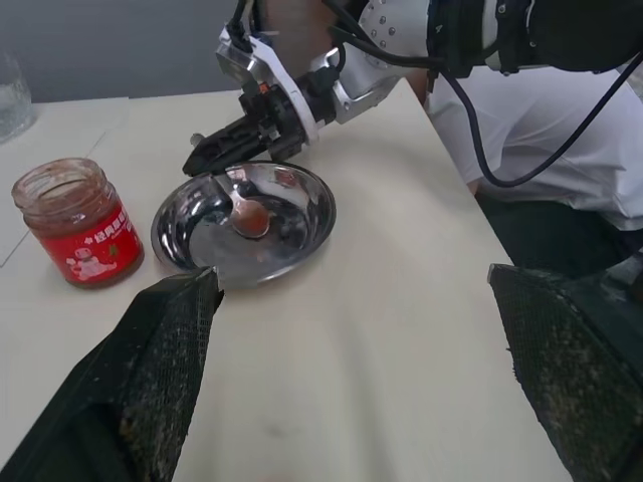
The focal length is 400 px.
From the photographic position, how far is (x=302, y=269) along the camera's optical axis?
0.949ft

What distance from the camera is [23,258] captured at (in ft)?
1.048

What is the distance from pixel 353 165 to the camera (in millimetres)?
387

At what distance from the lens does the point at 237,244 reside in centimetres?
30.7

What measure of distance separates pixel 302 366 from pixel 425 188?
0.205m

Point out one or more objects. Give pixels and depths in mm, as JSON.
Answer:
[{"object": "round steel plate", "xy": [296, 196], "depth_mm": 329}, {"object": "spoon", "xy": [247, 213], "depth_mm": 320}]

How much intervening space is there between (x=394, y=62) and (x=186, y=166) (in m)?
0.192

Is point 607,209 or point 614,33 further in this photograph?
point 607,209

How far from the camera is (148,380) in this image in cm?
6.1

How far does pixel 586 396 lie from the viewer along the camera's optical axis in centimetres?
6.5

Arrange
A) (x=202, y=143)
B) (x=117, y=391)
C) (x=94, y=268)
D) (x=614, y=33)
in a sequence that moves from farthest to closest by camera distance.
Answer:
(x=202, y=143) → (x=94, y=268) → (x=614, y=33) → (x=117, y=391)

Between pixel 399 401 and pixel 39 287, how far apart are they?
27.2 cm

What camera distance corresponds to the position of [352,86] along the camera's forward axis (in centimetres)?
31.7

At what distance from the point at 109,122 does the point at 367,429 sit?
506mm

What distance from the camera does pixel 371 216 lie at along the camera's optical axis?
329 millimetres

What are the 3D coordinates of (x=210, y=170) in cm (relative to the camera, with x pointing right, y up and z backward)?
(-9.3, 6.5, -33.6)

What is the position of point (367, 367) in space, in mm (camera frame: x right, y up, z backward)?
(28, -70, -228)
